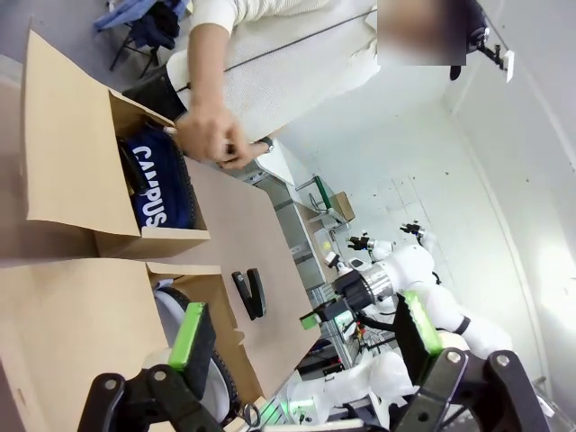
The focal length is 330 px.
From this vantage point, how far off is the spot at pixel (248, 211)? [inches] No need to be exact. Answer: 38 in
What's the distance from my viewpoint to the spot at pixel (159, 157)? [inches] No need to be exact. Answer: 21 in
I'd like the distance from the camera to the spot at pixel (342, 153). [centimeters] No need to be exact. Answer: 377 cm
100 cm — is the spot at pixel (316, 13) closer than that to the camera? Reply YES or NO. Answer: YES
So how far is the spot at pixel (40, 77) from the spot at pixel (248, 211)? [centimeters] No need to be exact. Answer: 74 cm
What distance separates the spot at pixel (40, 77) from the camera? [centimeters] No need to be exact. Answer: 25 cm
